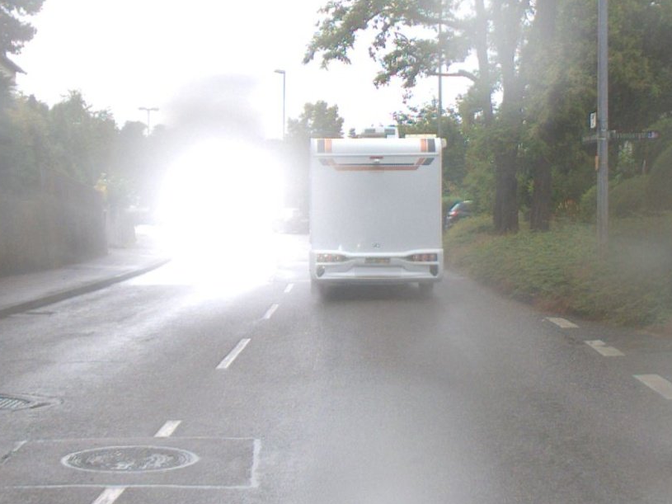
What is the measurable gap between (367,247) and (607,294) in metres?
4.89

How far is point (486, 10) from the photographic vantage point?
32.7 m

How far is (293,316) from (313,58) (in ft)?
42.8

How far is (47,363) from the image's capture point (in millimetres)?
13189

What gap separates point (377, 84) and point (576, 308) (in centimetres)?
2052

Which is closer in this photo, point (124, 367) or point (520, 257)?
point (124, 367)

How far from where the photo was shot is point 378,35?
36367mm

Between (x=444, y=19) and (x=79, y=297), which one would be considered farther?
(x=444, y=19)

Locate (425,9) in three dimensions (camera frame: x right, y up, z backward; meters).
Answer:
(2.08, 5.35, -30.63)

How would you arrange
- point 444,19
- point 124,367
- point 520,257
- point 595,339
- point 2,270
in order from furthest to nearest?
point 444,19, point 2,270, point 520,257, point 595,339, point 124,367

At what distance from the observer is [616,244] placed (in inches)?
824

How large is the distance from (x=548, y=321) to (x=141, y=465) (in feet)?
34.0

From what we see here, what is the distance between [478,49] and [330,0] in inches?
170

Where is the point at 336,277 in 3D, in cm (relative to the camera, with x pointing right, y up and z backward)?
(1, -40, -2175)

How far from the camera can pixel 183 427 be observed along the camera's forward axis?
30.9 feet

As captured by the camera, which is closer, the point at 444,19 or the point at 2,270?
the point at 2,270

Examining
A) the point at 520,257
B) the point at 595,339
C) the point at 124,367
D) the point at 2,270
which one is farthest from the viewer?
the point at 2,270

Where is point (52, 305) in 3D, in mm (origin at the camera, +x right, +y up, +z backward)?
(-4629, -828, -21922)

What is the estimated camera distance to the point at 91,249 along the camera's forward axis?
3777 cm

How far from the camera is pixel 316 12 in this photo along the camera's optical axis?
31086mm

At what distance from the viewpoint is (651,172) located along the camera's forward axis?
3423 centimetres

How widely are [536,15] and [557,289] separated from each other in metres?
14.1

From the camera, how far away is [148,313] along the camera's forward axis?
65.3ft
